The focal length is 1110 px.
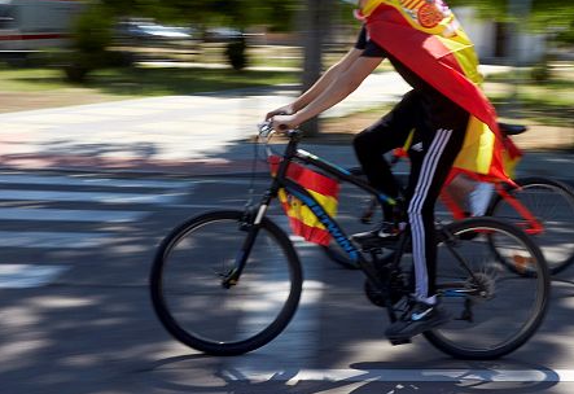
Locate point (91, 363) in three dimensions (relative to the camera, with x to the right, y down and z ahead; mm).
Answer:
(-901, 766, 5143)

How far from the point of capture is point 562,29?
17161 mm

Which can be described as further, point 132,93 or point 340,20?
point 132,93

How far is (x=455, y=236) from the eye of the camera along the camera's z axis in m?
5.35

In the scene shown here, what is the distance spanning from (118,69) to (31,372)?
3024cm

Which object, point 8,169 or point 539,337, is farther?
point 8,169

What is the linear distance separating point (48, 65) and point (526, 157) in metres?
18.6

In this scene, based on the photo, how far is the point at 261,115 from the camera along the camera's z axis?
21150mm

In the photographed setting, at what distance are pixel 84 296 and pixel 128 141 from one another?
9.41m

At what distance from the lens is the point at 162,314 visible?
5276 mm

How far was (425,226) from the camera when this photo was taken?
17.2 feet

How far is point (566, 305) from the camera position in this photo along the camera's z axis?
6514mm

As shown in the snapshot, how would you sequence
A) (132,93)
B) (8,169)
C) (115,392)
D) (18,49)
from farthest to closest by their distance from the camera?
1. (18,49)
2. (132,93)
3. (8,169)
4. (115,392)

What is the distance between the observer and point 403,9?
5.09 meters

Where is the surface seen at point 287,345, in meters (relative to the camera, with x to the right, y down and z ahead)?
(0.00, 0.74, 5.54)

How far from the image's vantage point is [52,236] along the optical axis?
832cm

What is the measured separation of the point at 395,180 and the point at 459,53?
2.36 feet

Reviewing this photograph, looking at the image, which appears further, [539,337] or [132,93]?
[132,93]

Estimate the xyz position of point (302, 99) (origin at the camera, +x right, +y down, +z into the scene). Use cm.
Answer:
(8, -48, 543)

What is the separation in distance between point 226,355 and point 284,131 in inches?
43.2

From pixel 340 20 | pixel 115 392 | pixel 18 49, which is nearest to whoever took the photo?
pixel 115 392

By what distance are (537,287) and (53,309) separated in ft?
8.60

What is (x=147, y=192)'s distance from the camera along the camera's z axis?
11056mm
